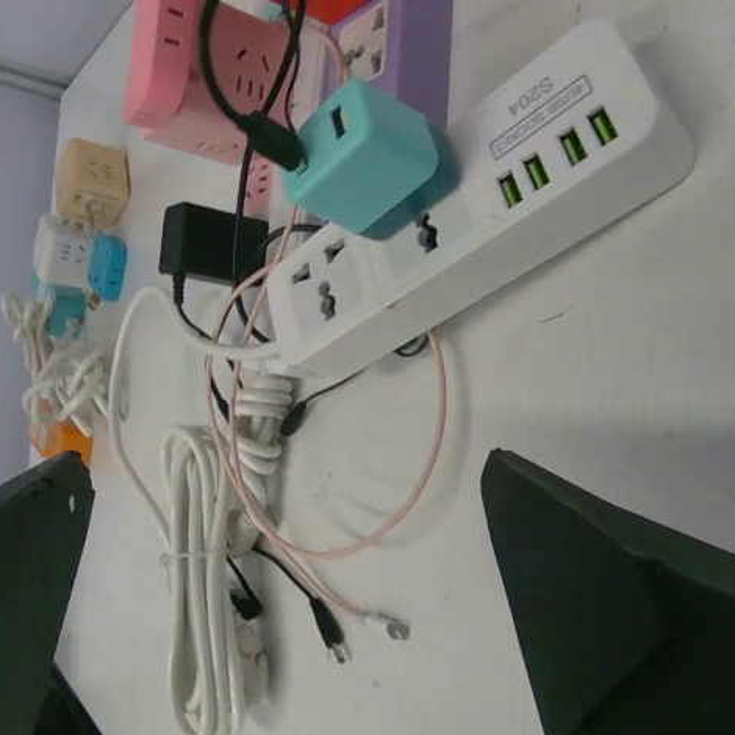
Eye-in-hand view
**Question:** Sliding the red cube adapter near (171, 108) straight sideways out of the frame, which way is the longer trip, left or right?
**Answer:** right

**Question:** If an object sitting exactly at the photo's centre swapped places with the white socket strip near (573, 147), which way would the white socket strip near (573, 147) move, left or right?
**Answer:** left

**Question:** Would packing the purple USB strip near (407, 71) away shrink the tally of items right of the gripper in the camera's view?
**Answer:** yes

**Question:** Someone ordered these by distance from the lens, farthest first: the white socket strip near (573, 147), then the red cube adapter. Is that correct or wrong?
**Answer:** wrong

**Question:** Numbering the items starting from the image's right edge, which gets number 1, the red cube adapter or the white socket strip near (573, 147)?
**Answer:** the white socket strip

